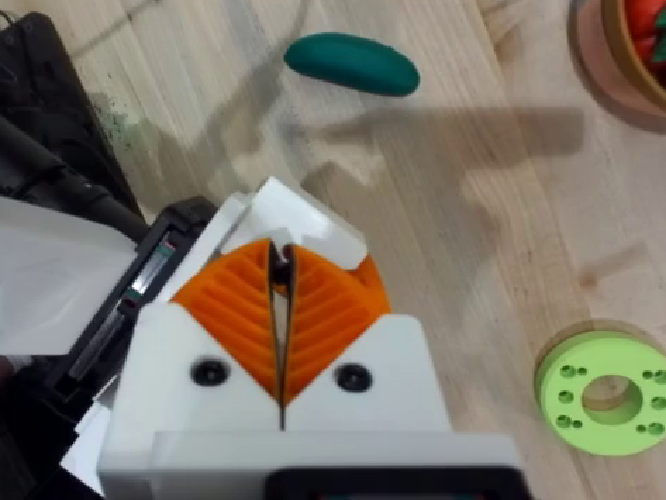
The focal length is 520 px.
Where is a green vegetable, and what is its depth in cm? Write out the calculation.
Position in the image: (351, 62)
Endpoints: (291, 45), (420, 79)
Apparent span = sqrt((420 - 291)^2 + (79 - 45)^2) = 133 px
Physical span: about 8.9 cm
Depth = focal length * physical span / apparent span = 520 * 8.9 / 133 = 34.8 cm
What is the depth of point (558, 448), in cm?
38.3
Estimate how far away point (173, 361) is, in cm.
12.1
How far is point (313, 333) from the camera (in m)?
0.134
